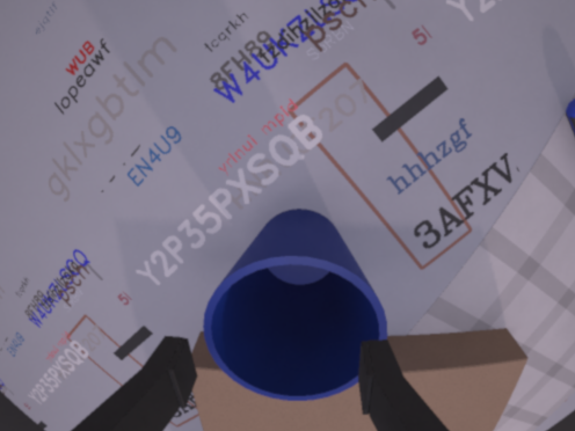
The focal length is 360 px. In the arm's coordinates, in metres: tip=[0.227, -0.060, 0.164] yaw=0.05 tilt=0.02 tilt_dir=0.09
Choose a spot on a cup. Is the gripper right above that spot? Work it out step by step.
Cup: pixel (293, 312)
Going straight down, the gripper lands at: (286, 259)
Offset right in the image ≈ 0.004 m
Offset up in the image ≈ -0.019 m
Image right, in the arm's axes = (cos(yaw), sin(yaw)) = (cos(0.05), sin(0.05)) = (0.999, 0.050)
Image up, in the arm's axes = (-sin(yaw), cos(yaw)) = (-0.050, 0.999)
Move = offset right × image right + offset up × image up = 0.004 × (0.999, 0.050) + (-0.019) × (-0.050, 0.999) = (0.005, -0.019) m
New position = tip + move = (0.227, -0.060) + (0.005, -0.019) = (0.232, -0.079) m
Distance to move = √(0.005² + (-0.019)²) = 0.01965 m
Lined up (within 0.02 m)? 0.01965 < 0.02, so yes
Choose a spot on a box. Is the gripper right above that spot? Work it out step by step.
Box: pixel (336, 429)
Going straight down, the gripper lands at: (286, 259)
Offset right in the image ≈ 0.028 m
Offset up in the image ≈ -0.109 m
Image right, in the arm's axes = (cos(yaw), sin(yaw)) = (cos(0.05), sin(0.05)) = (0.999, 0.050)
Image up, in the arm's axes = (-sin(yaw), cos(yaw)) = (-0.050, 0.999)
Move = offset right × image right + offset up × image up = 0.028 × (0.999, 0.050) + (-0.109) × (-0.050, 0.999) = (0.033, -0.107) m
New position = tip + move = (0.227, -0.060) + (0.033, -0.107) = (0.260, -0.167) m
Distance to move = √(0.033² + (-0.107)²) = 0.112 m
Lined up (within 0.02 m)? 0.112 ≥ 0.02, so no
